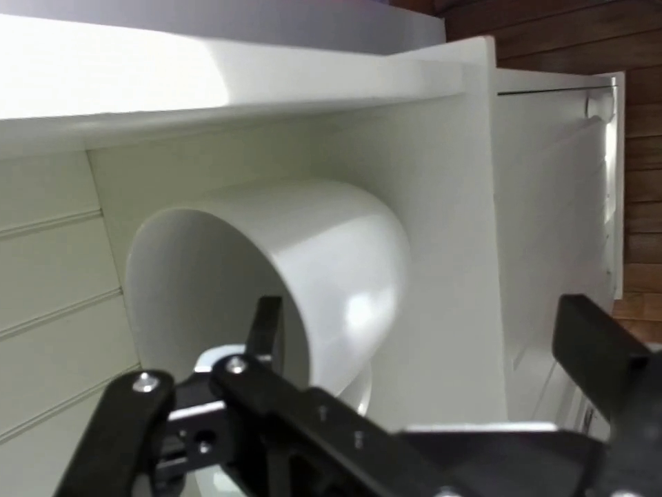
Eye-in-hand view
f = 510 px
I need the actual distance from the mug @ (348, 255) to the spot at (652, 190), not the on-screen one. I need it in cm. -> 94.4
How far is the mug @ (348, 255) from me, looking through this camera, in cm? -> 19.4
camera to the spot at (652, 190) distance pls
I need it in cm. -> 93.2
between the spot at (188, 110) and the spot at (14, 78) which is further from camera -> spot at (188, 110)
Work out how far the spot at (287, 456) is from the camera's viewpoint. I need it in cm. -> 9.5
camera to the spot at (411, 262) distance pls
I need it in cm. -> 24.1
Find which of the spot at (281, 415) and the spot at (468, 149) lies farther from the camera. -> spot at (468, 149)
